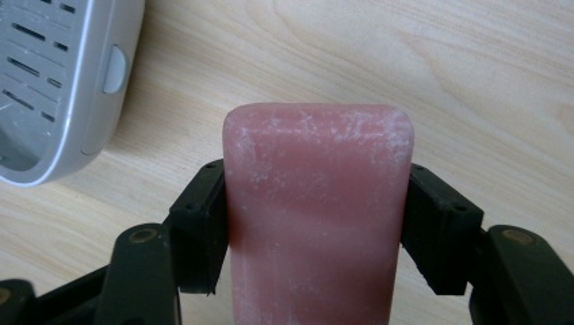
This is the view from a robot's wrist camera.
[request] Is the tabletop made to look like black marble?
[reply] No, it looks like pale wood.
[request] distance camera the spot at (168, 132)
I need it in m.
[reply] 0.171 m
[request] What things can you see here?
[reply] A pink soap-like bar, black gripper jaws, a grey slotted plastic object and a wood-look surface.
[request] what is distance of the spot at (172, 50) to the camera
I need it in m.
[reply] 0.162 m
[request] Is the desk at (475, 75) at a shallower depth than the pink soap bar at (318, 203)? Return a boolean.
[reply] False
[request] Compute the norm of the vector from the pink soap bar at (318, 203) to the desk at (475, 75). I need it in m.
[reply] 0.125 m
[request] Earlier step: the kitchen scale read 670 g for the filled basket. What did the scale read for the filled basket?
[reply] The scale read 670 g for the filled basket.
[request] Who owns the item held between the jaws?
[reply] The photo can't tell me that.
